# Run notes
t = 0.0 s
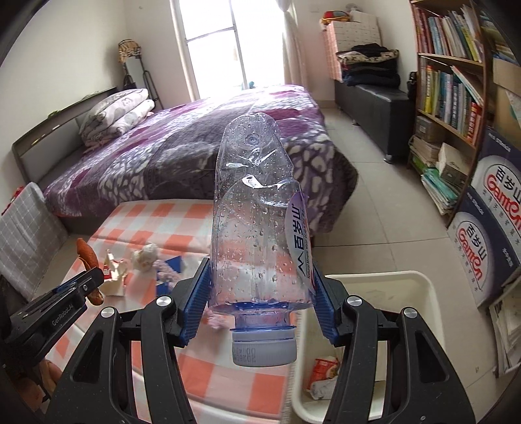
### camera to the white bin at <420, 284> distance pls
roughly 241 mm

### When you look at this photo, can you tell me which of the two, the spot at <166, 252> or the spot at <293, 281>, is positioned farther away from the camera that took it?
the spot at <166, 252>

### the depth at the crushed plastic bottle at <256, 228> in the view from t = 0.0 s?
roughly 100 mm

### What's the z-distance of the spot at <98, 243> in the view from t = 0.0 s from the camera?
roughly 419 mm

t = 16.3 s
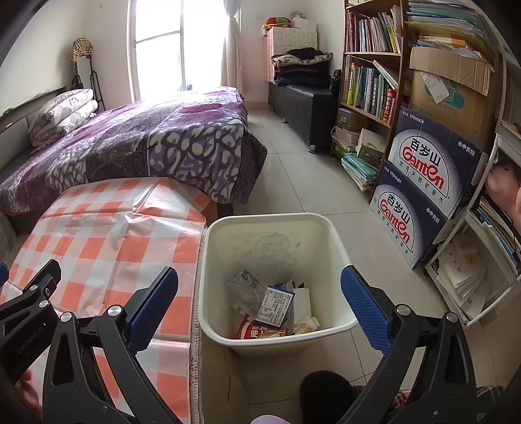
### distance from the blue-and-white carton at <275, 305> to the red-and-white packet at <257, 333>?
roughly 68 mm

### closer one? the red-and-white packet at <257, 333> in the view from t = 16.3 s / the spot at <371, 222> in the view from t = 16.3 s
the red-and-white packet at <257, 333> in the view from t = 16.3 s

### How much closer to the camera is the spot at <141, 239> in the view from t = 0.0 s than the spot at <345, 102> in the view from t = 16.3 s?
530 mm

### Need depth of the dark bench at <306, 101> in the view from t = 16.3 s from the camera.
roughly 1062 mm

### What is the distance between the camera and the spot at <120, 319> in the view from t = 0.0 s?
roughly 61 mm

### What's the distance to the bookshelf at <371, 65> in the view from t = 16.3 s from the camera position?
roughly 682 mm

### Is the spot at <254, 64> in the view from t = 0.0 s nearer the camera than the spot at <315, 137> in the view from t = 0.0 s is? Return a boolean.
false

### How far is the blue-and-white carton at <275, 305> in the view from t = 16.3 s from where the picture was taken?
roughly 373 mm

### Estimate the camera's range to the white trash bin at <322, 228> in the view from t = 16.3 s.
roughly 366 mm

